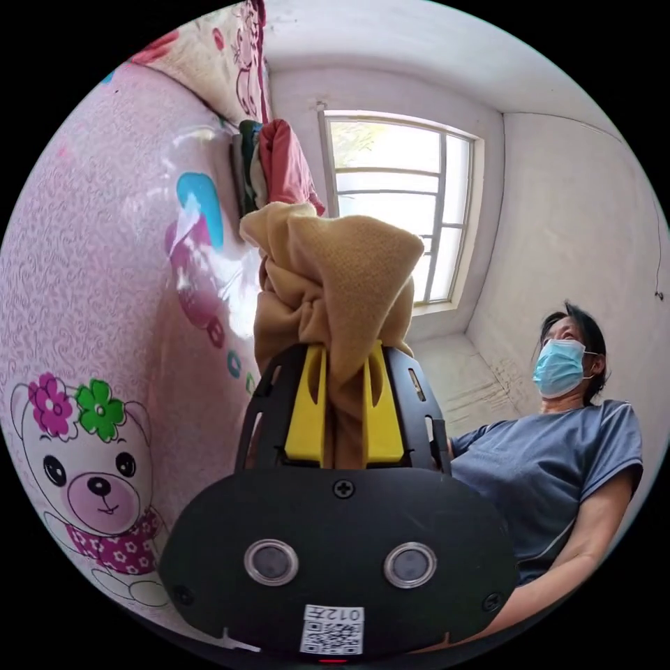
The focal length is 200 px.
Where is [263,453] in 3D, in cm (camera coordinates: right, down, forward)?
(-2.6, 4.0, 6.0)

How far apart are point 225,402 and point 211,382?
0.017 meters

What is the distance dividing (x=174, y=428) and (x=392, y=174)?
8.162ft

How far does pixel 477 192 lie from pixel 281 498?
2.917m

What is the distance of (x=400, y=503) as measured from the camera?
0.042m

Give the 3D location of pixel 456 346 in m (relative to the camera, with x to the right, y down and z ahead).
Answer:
(1.984, 0.107, 2.918)

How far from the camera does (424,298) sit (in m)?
2.786

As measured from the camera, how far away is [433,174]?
63.60 inches

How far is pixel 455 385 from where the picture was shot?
2426mm

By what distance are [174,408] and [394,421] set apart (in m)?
0.092

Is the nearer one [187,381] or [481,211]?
[187,381]

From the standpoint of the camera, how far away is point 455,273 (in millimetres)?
2549

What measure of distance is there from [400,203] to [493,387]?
110.08 inches

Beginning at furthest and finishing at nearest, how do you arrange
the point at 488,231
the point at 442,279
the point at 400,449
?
the point at 442,279 → the point at 488,231 → the point at 400,449

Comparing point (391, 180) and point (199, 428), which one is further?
point (391, 180)

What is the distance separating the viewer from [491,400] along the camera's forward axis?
2161 mm

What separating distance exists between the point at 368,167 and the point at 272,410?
7.756 feet

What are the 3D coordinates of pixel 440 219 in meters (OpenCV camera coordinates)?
(1.303, -1.509, 1.990)

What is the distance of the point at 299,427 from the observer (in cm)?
6.9

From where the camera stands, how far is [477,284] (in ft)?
8.072

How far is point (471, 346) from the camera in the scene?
2895 mm

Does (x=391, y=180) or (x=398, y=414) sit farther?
(x=391, y=180)

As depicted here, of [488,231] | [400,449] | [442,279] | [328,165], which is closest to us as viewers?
[400,449]
